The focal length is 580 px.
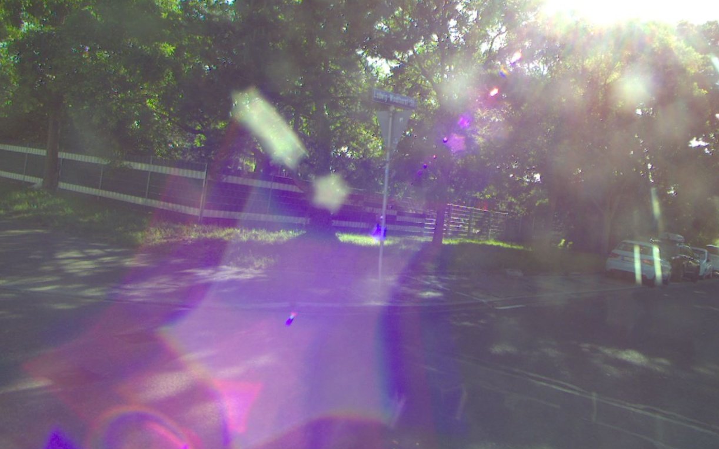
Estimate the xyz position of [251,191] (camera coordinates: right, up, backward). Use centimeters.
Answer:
(-322, 95, -1778)

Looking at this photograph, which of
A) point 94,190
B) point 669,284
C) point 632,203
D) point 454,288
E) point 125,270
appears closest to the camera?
point 125,270

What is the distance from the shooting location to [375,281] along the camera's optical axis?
35.1ft

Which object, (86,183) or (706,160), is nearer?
(86,183)

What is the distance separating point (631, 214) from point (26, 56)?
31077mm

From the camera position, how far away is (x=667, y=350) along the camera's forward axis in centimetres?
829

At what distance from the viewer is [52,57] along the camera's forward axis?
1359 centimetres

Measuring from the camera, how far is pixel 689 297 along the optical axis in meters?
18.3

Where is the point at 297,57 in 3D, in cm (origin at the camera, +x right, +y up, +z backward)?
(-111, 289, -1044)

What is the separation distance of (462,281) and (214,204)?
778 centimetres

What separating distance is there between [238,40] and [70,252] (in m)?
5.64

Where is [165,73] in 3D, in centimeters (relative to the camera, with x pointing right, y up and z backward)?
(-438, 332, -1337)

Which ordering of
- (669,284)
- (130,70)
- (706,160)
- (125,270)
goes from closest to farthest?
(125,270), (130,70), (669,284), (706,160)

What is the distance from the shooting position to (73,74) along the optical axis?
13204 mm

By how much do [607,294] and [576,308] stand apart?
4.17 m

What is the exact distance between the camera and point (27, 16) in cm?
1735

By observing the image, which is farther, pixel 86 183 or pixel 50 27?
pixel 86 183

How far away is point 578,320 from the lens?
10124 millimetres

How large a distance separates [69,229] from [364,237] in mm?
9799

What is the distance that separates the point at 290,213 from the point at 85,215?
706 cm

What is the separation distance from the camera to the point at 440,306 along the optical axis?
953cm

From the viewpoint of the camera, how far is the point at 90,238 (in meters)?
10.9
